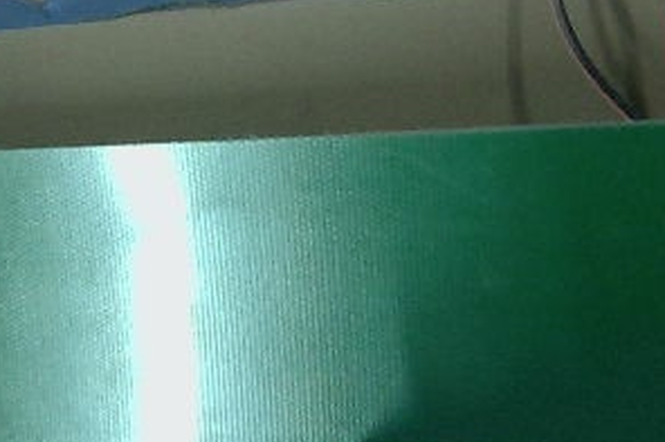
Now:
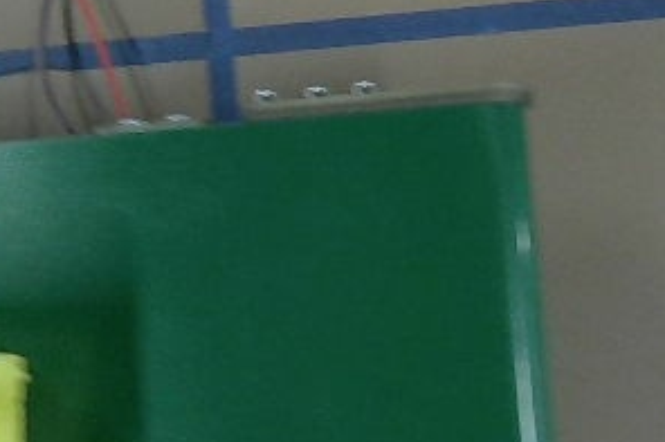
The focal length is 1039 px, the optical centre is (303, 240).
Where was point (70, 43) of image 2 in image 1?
out of view
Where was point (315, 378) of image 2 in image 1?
out of view
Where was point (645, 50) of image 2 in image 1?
out of view
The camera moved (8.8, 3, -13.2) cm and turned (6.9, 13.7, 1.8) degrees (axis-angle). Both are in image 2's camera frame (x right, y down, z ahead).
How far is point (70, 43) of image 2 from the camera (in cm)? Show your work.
Same point in image 1: out of view, so can't triangulate
Estimated depth ~ 37.4 cm
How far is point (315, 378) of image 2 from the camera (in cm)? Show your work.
Same point in image 1: out of view, so can't triangulate
Estimated depth ~ 29.1 cm
